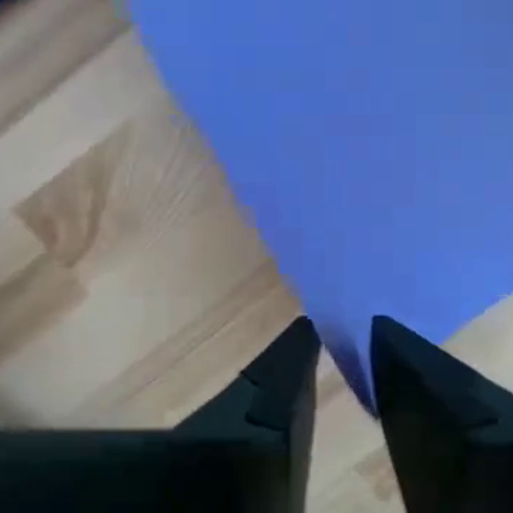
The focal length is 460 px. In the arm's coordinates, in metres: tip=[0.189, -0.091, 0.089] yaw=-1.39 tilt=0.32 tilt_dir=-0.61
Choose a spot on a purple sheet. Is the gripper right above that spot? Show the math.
Purple sheet: pixel (436, 130)
Where the gripper would land: (279, 278)
Offset right in the image ≈ 0.067 m
Offset up in the image ≈ 0.064 m
Image right, in the arm's axes = (cos(yaw), sin(yaw)) = (cos(-1.39), sin(-1.39)) = (0.180, -0.984)
Image up, in the arm's axes = (-sin(yaw), cos(yaw)) = (0.984, 0.180)
Move = offset right × image right + offset up × image up = 0.067 × (0.180, -0.984) + 0.064 × (0.984, 0.180) = (0.075, -0.054) m
Goal = tip + move = (0.189, -0.091) + (0.075, -0.054) = (0.264, -0.145) m
Distance to move = √(0.075² + (-0.054)²) = 0.092 m
Lined up (within 0.02 m)? 0.092 ≥ 0.02, so no
